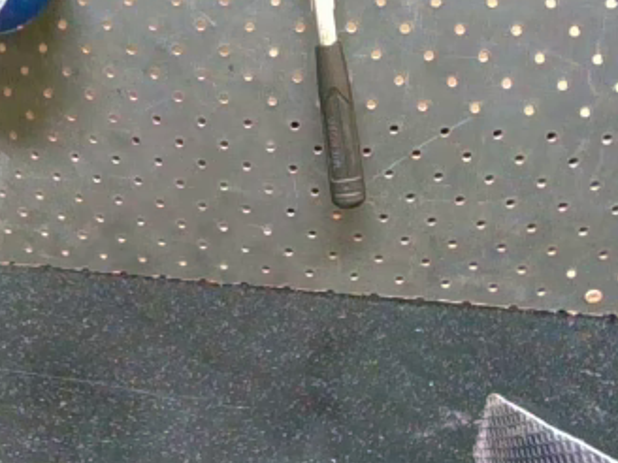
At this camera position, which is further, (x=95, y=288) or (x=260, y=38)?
(x=95, y=288)

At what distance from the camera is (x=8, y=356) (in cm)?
31.3

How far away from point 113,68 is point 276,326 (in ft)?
0.56

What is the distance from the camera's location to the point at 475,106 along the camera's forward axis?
1.073ft

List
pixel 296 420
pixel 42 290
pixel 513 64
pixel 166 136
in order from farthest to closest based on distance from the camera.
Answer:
pixel 42 290
pixel 166 136
pixel 513 64
pixel 296 420

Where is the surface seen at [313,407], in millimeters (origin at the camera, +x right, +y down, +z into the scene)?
(1, 85, 304)

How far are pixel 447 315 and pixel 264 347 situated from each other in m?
0.11

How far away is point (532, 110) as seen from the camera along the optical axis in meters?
0.33

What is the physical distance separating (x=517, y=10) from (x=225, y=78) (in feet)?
0.47

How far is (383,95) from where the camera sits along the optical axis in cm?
32.5

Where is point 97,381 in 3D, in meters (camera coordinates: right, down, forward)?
(-0.109, 0.077, 0.305)

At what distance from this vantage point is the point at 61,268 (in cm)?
38.3

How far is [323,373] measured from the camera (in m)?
0.32

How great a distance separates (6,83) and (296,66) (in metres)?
0.17

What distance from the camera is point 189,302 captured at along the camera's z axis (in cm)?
36.4

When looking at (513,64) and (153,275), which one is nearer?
(513,64)

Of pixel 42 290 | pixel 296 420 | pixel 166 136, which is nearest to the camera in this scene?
pixel 296 420

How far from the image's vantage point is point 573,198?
0.35 meters

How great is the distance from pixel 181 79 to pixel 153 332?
141 millimetres

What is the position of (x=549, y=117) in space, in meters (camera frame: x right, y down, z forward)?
(0.115, -0.056, 0.328)

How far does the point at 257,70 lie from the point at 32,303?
19.1 cm

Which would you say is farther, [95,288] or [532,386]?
[95,288]

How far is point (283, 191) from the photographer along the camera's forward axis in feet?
1.16
